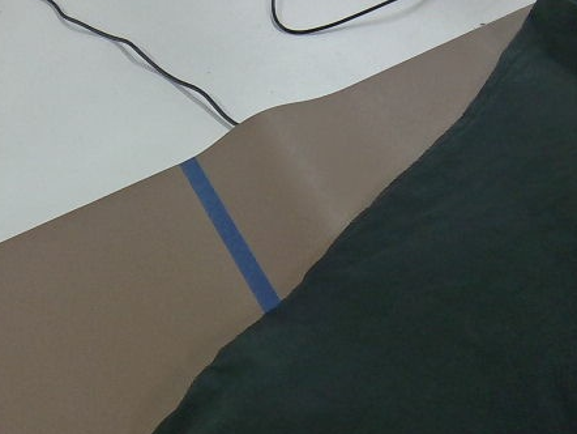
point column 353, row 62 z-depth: 54 cm
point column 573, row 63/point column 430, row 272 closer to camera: point column 430, row 272
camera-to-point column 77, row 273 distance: 32 cm
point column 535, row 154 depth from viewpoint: 34 cm
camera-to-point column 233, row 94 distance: 53 cm
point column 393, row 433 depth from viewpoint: 25 cm
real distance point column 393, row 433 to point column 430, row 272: 8 cm
